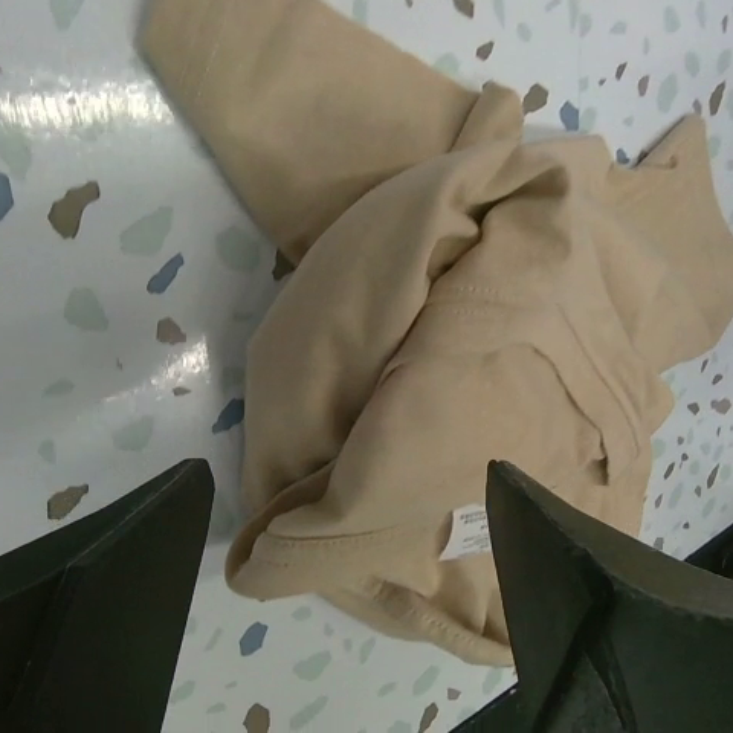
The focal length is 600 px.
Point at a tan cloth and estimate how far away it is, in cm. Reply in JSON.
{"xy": [494, 297], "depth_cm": 17.7}
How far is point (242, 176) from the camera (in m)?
0.205
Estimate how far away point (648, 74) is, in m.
0.308
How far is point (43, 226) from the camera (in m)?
0.177
